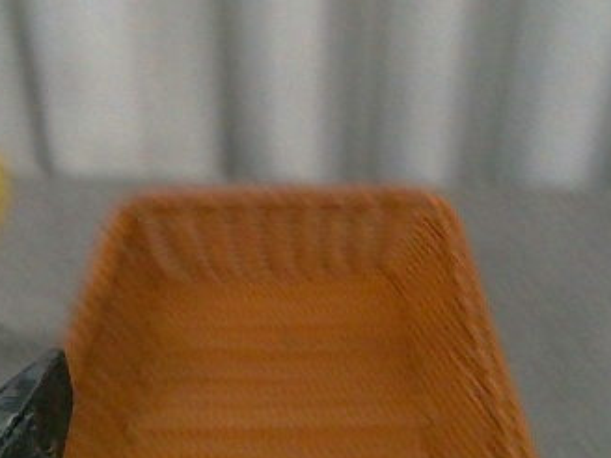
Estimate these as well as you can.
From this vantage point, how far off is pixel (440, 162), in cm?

That's 67.6 centimeters.

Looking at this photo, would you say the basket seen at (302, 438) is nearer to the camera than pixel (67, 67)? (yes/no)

yes

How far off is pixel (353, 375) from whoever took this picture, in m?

0.433 meters or so.

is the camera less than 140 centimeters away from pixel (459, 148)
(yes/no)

yes

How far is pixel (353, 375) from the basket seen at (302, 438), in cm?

Roughly 5.2 centimeters in a straight line.

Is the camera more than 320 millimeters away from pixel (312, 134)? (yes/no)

yes

